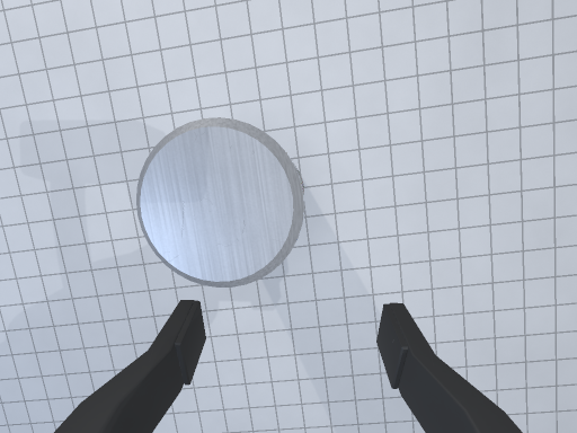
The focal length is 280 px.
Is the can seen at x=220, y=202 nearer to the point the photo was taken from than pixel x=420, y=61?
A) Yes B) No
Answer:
A
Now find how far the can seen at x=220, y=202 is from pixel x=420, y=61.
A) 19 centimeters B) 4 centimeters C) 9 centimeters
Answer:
A
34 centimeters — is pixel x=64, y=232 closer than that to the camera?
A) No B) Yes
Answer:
B
